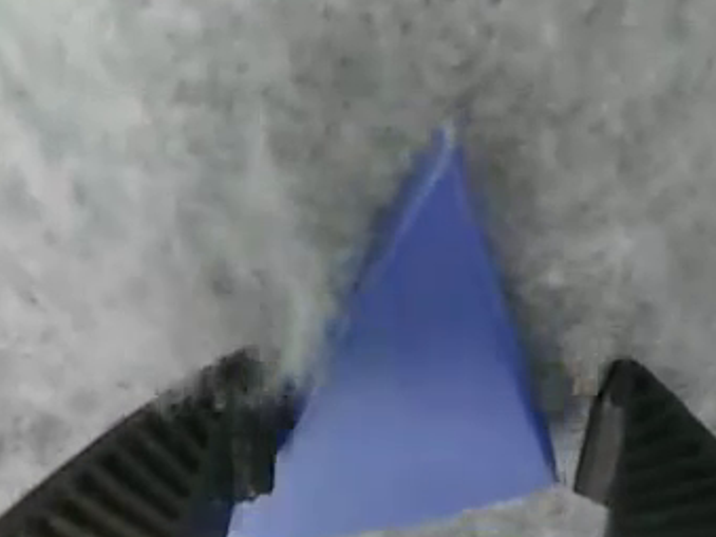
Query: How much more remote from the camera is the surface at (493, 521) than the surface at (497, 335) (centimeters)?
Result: 2.6
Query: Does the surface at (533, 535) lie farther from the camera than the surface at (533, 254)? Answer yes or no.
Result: Yes
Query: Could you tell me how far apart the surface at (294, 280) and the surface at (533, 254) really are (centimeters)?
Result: 3.0
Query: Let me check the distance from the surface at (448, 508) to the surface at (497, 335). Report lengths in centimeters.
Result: 2.8
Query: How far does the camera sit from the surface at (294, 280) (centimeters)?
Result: 12.2
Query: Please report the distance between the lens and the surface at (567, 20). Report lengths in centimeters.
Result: 10.6
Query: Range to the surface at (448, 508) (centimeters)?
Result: 13.0
